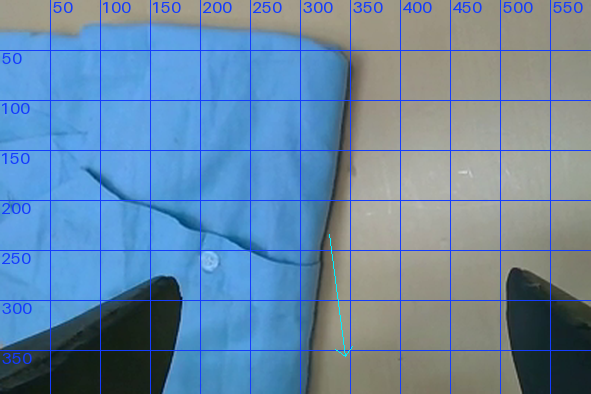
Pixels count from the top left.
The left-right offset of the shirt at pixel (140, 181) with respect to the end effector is 13.2 cm left.
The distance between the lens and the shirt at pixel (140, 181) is 36.1 cm.
